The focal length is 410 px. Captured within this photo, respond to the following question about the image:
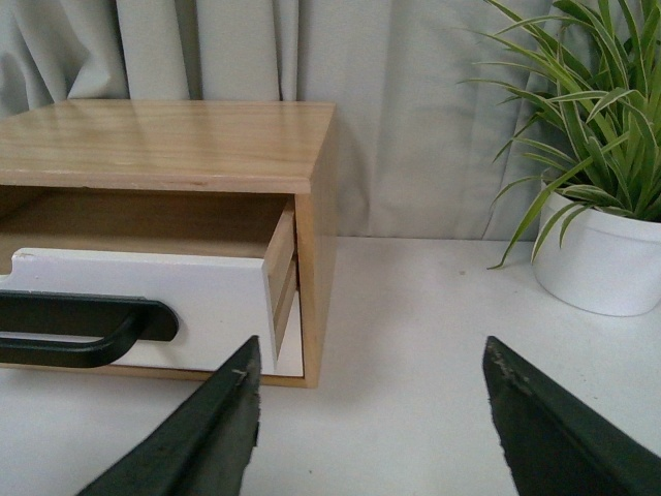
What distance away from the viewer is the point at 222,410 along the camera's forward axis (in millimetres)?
79

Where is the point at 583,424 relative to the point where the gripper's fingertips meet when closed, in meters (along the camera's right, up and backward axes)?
(0.035, -0.006, 0.032)

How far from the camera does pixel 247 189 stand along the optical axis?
0.928 ft

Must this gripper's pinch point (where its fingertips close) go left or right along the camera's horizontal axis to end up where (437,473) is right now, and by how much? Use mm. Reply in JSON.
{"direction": "right", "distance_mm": 74}

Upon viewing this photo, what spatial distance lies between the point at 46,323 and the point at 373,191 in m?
0.44

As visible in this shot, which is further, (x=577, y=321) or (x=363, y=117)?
(x=363, y=117)

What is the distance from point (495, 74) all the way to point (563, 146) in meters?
0.12

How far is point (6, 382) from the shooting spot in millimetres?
390

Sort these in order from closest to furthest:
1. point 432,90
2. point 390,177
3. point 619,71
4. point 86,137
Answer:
point 86,137 → point 619,71 → point 432,90 → point 390,177

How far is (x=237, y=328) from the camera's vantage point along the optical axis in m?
0.23

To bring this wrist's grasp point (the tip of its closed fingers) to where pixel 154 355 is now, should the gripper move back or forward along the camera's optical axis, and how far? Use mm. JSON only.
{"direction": "forward", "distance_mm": 144}

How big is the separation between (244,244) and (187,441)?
297mm

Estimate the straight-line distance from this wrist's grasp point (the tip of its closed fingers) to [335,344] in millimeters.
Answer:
346

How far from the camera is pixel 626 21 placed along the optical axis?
1.445ft

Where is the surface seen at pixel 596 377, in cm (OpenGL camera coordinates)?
(26.1, -12.3, -40.1)

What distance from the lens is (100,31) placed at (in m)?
0.48

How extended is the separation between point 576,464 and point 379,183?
531mm

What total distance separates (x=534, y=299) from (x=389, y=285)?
7.03 inches

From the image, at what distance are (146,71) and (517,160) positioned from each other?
0.48m

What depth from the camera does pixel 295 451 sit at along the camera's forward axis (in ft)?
1.09

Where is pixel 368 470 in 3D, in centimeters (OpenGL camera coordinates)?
(2.9, -17.0, -31.8)

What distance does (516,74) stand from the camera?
0.49 m

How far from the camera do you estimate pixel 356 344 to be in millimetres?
438

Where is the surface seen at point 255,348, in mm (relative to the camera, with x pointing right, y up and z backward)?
(-18, -22, -95)

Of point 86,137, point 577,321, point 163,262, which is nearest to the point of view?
point 163,262

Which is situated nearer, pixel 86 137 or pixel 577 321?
pixel 86 137
